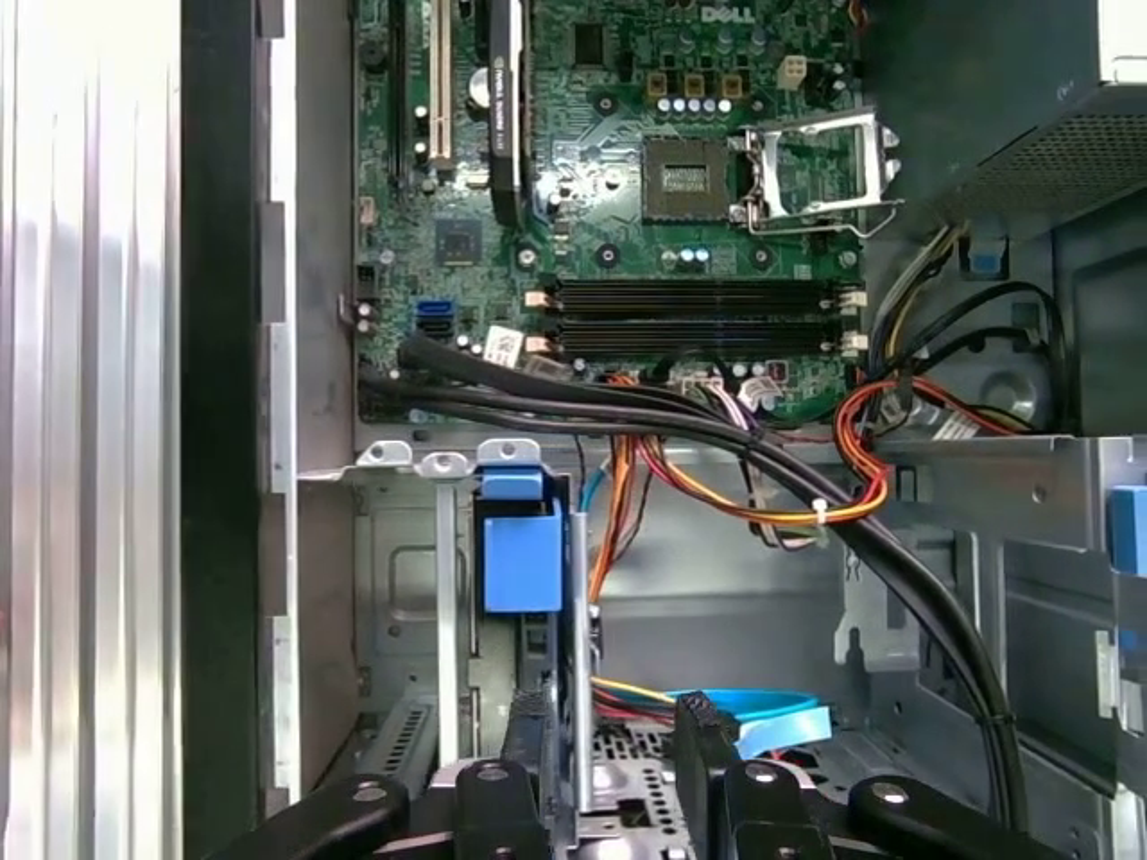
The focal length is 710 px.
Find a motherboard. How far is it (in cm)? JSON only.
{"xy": [583, 171], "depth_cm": 34.1}
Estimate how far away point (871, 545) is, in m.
0.259
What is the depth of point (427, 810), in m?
0.106
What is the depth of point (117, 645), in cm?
34.2
